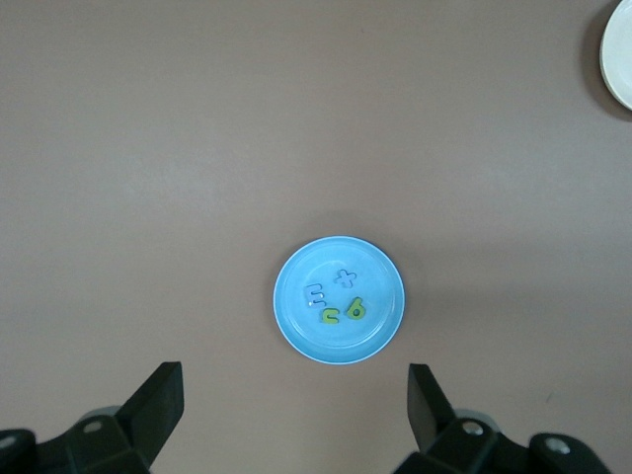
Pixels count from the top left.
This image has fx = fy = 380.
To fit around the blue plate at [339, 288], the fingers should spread 19.9 cm.
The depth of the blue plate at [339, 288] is 60.1 cm.
